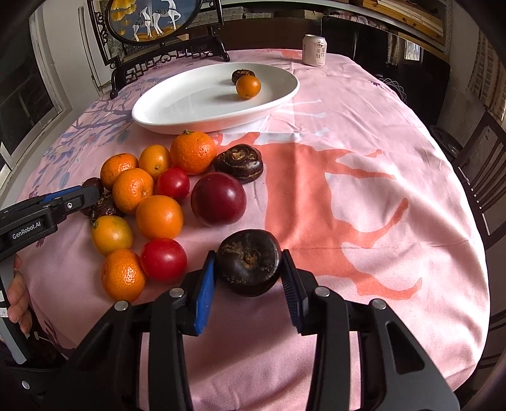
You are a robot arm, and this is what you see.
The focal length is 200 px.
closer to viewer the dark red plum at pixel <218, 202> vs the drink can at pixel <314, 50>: The dark red plum.
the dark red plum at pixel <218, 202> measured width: 4.0 cm.
